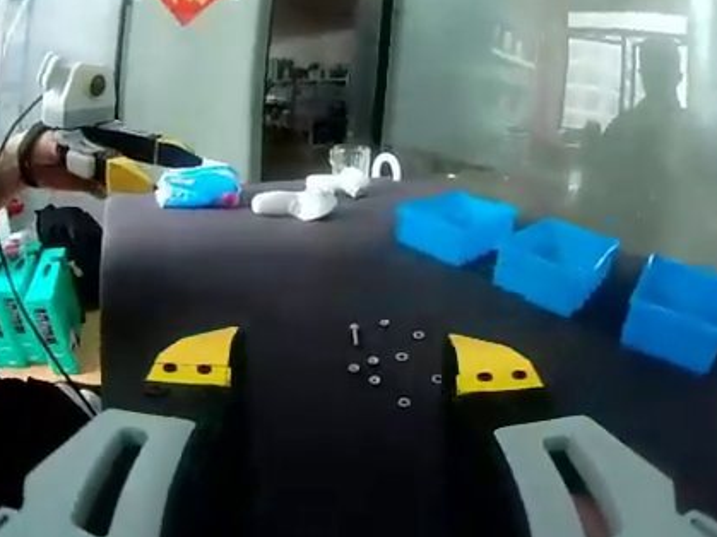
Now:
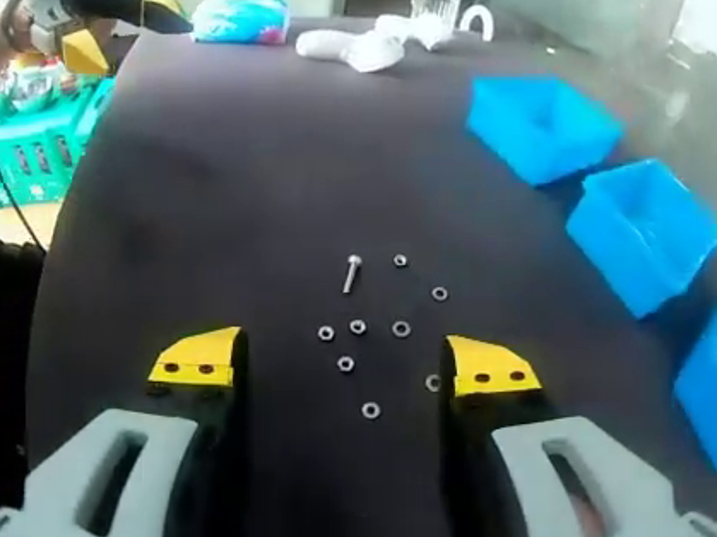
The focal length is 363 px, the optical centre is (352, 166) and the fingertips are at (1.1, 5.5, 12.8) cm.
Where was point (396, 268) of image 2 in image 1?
[383, 327]
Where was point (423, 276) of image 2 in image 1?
[403, 327]
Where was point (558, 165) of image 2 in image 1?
[475, 245]
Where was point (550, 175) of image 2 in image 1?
[471, 255]
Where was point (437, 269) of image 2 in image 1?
[410, 323]
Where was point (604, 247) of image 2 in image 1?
[527, 282]
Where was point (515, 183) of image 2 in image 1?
[447, 268]
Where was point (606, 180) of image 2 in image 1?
[513, 240]
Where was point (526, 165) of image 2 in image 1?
[451, 253]
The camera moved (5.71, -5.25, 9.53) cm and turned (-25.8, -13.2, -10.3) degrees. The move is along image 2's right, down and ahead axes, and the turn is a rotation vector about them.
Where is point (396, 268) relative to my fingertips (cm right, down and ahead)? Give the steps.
Match in image 1: (383, 327)
Lens distortion: too large to triangulate
Depth by eye ≈ 22.0 cm
Right of the camera ≈ 2.7 cm
Down from the camera ≈ 6.4 cm
Offset = (right, down, depth) − fingertips = (2.7, 6.4, 22.0) − (1.1, 5.5, 12.8) = (1.6, 0.9, 9.2) cm
Between the fingers? no
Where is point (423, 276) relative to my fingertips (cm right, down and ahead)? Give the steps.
Match in image 1: (403, 327)
Lens distortion: too large to triangulate
Depth by eye ≈ 21.7 cm
Right of the camera ≈ 4.5 cm
Down from the camera ≈ 6.9 cm
Offset = (right, down, depth) − fingertips = (4.5, 6.9, 21.7) − (1.1, 5.5, 12.8) = (3.4, 1.4, 8.9) cm
Between the fingers? no
